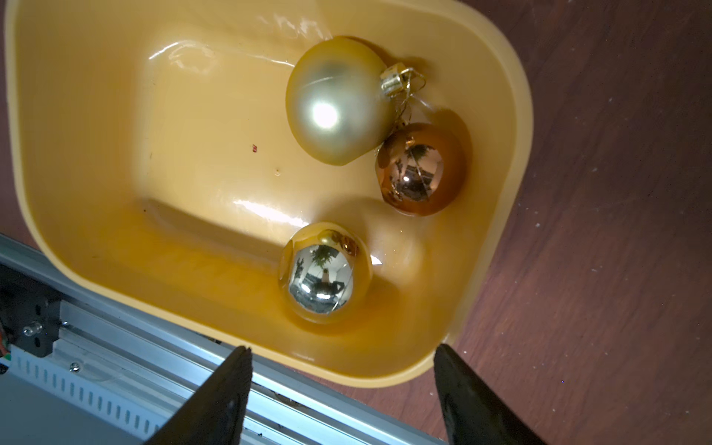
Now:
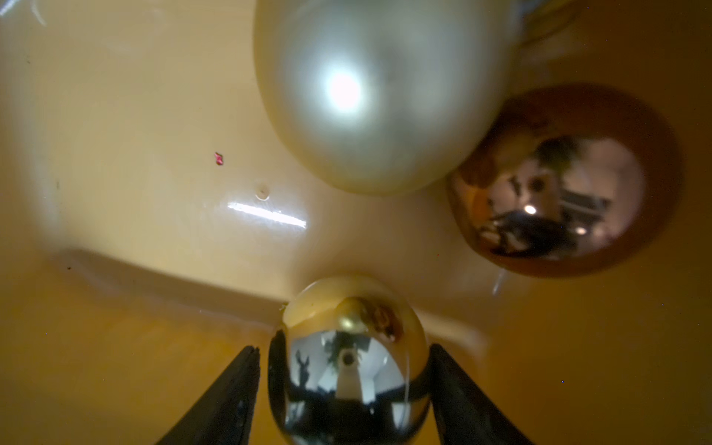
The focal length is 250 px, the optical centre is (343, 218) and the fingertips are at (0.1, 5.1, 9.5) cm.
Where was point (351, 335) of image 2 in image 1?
[327, 247]
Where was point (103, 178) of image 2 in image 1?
[180, 154]
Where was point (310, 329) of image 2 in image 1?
[305, 244]
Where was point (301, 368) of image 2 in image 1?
[298, 265]
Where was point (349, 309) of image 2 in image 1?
[326, 234]
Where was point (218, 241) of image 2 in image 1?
[246, 200]
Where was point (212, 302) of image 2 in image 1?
[235, 242]
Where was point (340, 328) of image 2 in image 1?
[321, 243]
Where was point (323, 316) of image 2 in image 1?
[312, 238]
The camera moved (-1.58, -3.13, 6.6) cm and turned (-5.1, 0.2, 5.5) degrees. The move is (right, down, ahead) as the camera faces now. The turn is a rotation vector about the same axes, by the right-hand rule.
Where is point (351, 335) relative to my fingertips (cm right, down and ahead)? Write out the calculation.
Match in image 1: (327, 247)
Lens distortion: small
With the camera's turn undone = (327, 247) rotated by (5.1, -0.2, -5.5) degrees = (328, 226)
Shift in y = 226 - 335 = -109 px
Pixels from centre = 226 - 218 = 8 px
Depth = (focal length × move down - pixels from centre × move ahead) / shift = (250 × (-3.13) - 8 × 6.6) / (-109) = (-782.5 - 52.8) / (-109) = -835.3 / (-109) = 7.7 cm
Right of the camera ≈ 0.3 cm
Down from the camera ≈ 3.3 cm
From the fingertips = (right, down, depth) - fingertips = (0.3, 3.3, 7.7) - (0.1, 5.1, 9.5) = (0.2, -1.8, -1.8) cm
Between the fingers? no
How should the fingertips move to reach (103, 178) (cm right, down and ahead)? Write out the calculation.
Match in image 1: (180, 154)
Lens distortion: small
With the camera's turn undone = (180, 154) rotated by (5.1, -0.2, -5.5) degrees = (168, 146)
Shift in x = 168 - 103 = 65 px
Pixels from centre = 168 - 343 = -175 px
Depth = (focal length × move right - pixels from centre × move ahead) / shift = (250 × (-1.58) - (-175) × 6.6) / 65 = (-395 - (-1155)) / 65 = 760 / 65 = 11.7 cm
Right of the camera = (x - centre x) × depth / focal length = (103 - 343) × 11.7 / 250 = -11.2 cm
Down from the camera = (y - centre y) × depth / focal length = (178 - 218) × 11.7 / 250 = -1.9 cm
From the fingertips = (right, down, depth) - fingertips = (-11.2, -1.9, 11.7) - (0.1, 5.1, 9.5) = (-11.3, -7.0, 2.2) cm
Between the fingers? no
